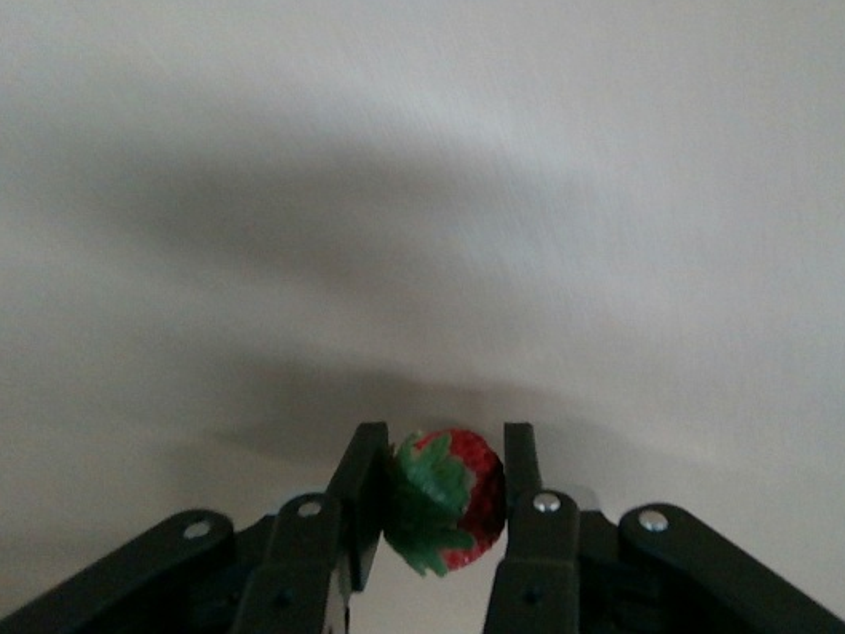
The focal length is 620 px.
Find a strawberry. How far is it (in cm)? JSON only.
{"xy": [443, 499], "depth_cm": 13.8}
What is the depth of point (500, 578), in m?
0.092
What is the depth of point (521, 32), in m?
0.171
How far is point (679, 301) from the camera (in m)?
0.185
